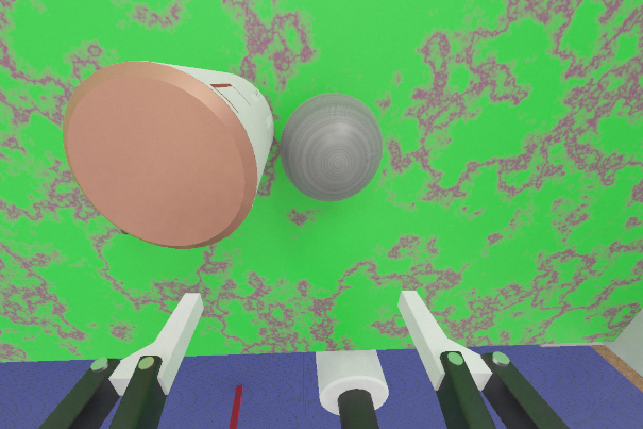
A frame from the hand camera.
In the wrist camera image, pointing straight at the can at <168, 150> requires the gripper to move up.
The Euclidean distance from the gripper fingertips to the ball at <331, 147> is 0.082 m.
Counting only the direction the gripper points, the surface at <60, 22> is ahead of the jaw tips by 0.121 m.
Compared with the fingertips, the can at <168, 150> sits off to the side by 0.044 m left.
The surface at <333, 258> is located 0.142 m from the end effector's fingertips.
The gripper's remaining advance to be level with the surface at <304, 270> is 0.123 m.
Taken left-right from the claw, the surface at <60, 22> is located 0.146 m left.
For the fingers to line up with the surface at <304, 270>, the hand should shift 0.004 m right.
